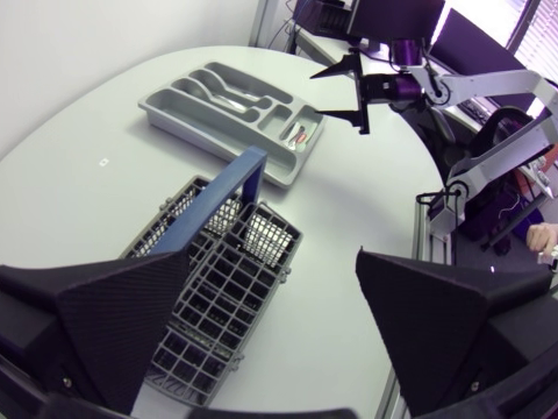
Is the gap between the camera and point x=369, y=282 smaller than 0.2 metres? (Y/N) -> Y.
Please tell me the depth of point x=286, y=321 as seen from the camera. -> 0.351 metres.
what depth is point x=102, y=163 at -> 0.417 metres.
